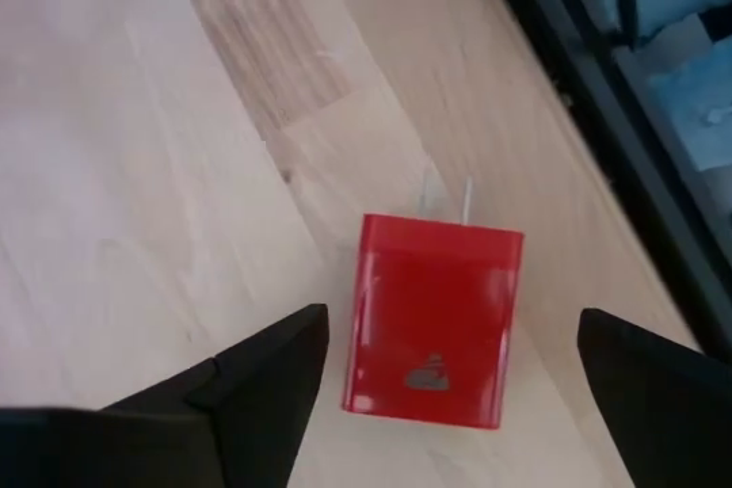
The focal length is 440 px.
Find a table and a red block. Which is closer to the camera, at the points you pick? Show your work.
Table: pixel (121, 204), depth ≈ 14.9 cm
Red block: pixel (431, 321), depth ≈ 12.0 cm
Compare the depths: 12.0 < 14.9
Closer to the camera: red block
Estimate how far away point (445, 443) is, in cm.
14.6
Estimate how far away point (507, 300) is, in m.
0.120
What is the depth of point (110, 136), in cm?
15.0
